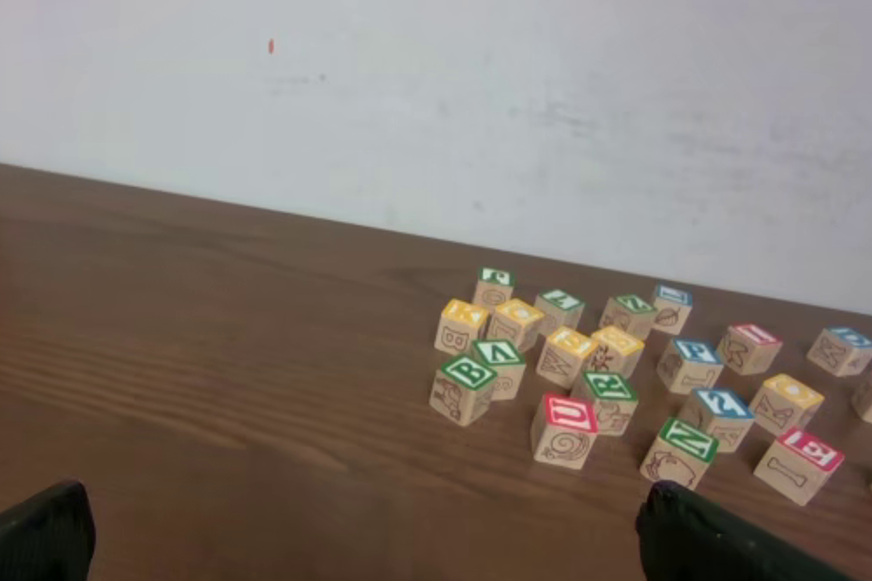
please estimate depth for the cube seen at (x=564, y=424)
[millimeters] No need to be exact. Return JSON.
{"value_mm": 331}

The cube seen at (x=564, y=424), relative to the gripper: left side or right side? Return JSON.
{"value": "right"}

What's the distance to the block seen at (x=801, y=461) from the camera position in millimeters? No need to be exact. Return JSON.
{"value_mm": 333}

how far sideways is the block seen at (x=801, y=461) from the tool tip
[millimeters] No need to be exact. Return JSON. Positive means left.
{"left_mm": -261}

